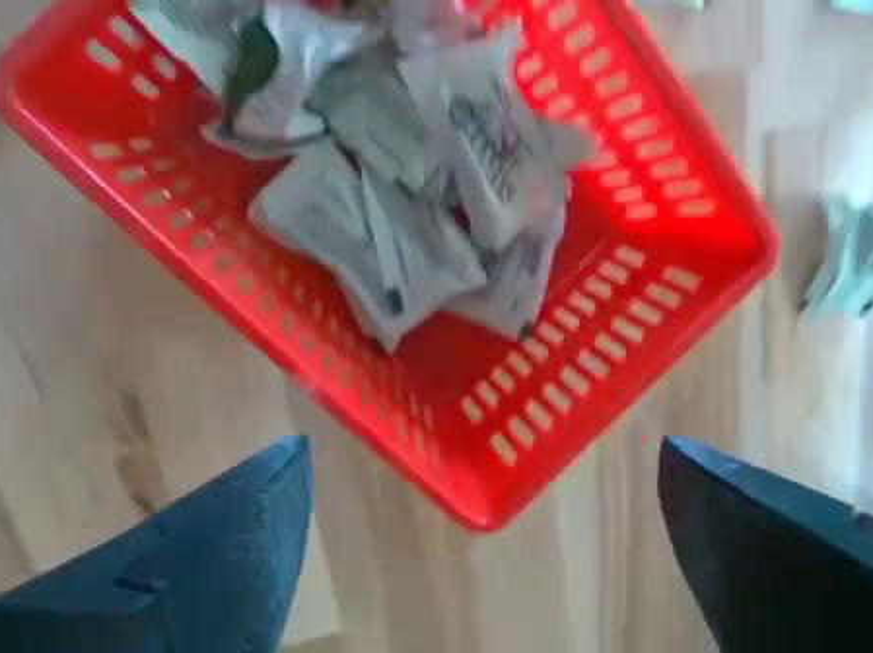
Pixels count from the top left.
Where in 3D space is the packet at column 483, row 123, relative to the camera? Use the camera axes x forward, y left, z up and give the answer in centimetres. (16.6, -1.3, 6.0)
